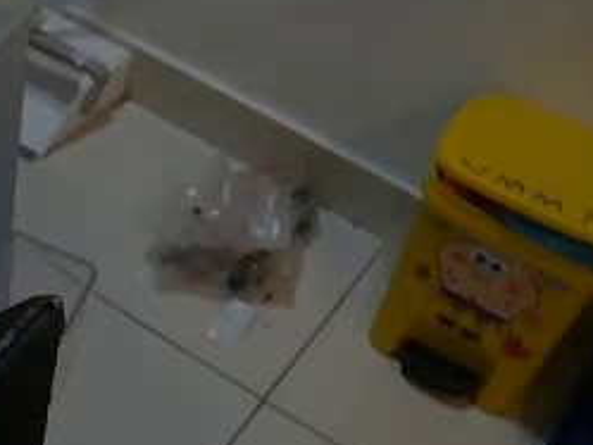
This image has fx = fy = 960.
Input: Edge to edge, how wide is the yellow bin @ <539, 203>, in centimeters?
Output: 19.2 centimeters
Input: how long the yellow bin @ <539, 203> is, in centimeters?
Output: 34.7 centimeters
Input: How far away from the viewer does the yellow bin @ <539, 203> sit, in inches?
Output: 37.6 inches
